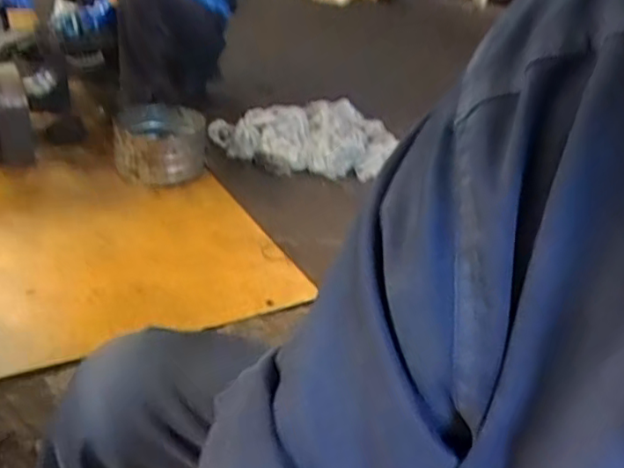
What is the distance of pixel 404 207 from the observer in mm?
240

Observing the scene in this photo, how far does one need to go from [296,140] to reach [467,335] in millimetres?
1470

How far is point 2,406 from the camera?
38.58 inches

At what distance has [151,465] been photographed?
1.320ft

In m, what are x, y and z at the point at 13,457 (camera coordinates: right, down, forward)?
(-0.434, 0.325, 0.896)

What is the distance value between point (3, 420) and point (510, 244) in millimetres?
988

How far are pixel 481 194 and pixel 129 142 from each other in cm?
153.1

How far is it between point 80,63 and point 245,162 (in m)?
1.449

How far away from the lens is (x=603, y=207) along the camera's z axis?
0.637 feet

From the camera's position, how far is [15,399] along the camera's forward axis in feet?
3.266

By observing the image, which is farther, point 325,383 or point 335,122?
point 335,122

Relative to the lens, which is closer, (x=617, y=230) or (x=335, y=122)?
(x=617, y=230)

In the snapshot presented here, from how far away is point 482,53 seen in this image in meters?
0.225

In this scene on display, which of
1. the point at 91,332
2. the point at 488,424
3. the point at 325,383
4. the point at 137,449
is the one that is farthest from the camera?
the point at 91,332

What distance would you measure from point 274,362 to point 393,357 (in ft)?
0.260

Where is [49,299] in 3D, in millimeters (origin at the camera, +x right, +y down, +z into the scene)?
(-511, 128, 1199)

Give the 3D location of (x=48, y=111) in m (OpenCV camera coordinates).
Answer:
(-0.827, -0.386, 1.936)

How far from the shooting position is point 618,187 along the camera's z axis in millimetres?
191

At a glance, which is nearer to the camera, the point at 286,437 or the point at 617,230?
the point at 617,230

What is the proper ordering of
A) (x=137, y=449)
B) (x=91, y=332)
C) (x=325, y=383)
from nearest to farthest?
(x=325, y=383) → (x=137, y=449) → (x=91, y=332)

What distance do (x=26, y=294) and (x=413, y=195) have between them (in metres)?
1.145

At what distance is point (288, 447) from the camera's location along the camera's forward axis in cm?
25.6

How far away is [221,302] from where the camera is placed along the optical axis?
1220 mm
